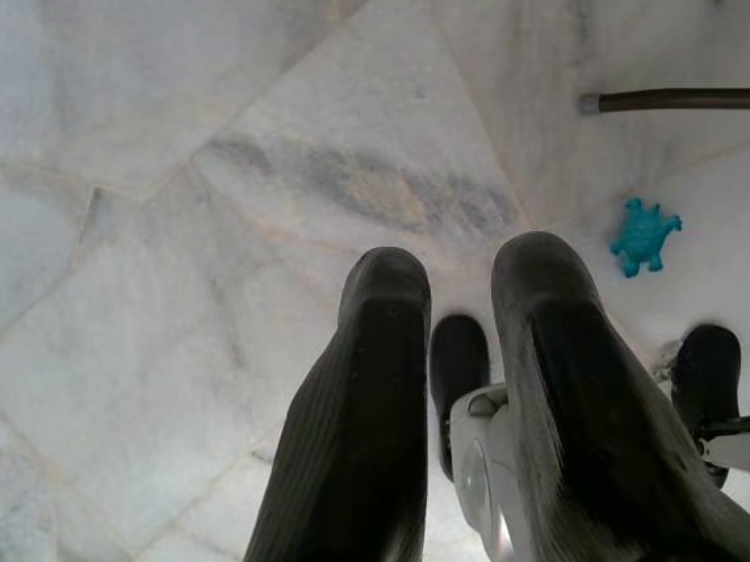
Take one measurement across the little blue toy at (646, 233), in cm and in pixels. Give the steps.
Actual span ≈ 9.3 cm
Opposite edges: (630, 277), (657, 204)
Span in the image = √((657 - 630)² + (277 - 204)²) = 78 px
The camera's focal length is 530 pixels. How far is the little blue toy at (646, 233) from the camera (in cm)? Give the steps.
Distance = focal length · actual span / span in the image = 530 · 9.3 / 78 = 63.2 cm
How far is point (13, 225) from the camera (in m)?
0.668
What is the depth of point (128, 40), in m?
0.675
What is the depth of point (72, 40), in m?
0.677
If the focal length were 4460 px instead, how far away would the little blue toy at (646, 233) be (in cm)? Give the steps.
Distance = focal length · actual span / span in the image = 4460 · 9.3 / 78 = 531.8 cm
